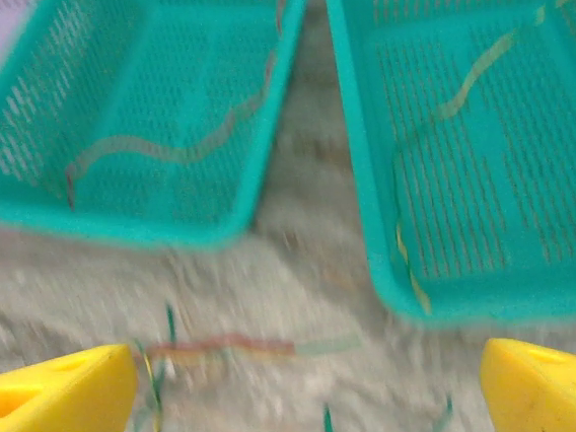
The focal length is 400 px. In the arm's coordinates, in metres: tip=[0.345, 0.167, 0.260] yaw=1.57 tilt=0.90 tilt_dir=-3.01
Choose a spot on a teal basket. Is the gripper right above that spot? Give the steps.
Teal basket: pixel (483, 77)
Going straight down, the gripper lands at: (356, 387)
Error right in the picture: about 0.147 m
Error up in the picture: about 0.280 m
Picture right, in the arm's axes = (cos(yaw), sin(yaw)) = (cos(1.57), sin(1.57)) = (0.001, 1.000)
Picture up, in the arm's axes = (-sin(yaw), cos(yaw)) = (-1.000, 0.001)
Move = error right * picture right + error up * picture up = 0.147 * (0.001, 1.000) + 0.280 * (-1.000, 0.001) = (-0.280, 0.147) m
Target = tip + move = (0.345, 0.167) + (-0.280, 0.147) = (0.065, 0.314) m
Length of the move = sqrt((-0.280)^2 + 0.147^2) = 0.316 m
Lined up (within 0.02 m)? 0.316 >= 0.02, so no
